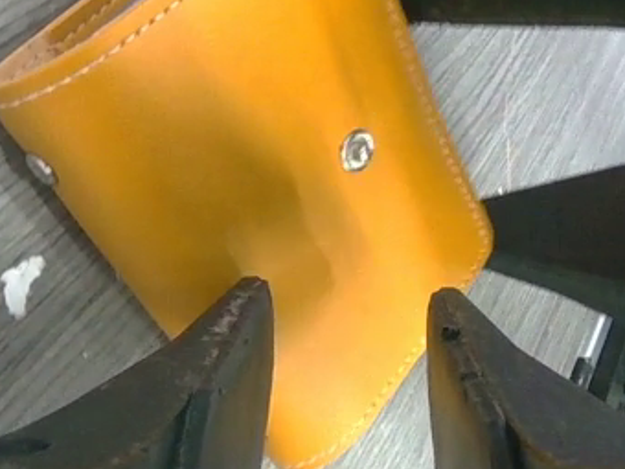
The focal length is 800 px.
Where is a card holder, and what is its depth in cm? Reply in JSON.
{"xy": [219, 107], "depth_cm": 13.2}
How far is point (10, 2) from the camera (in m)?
0.132
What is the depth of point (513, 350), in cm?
10.7
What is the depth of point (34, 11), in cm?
13.6
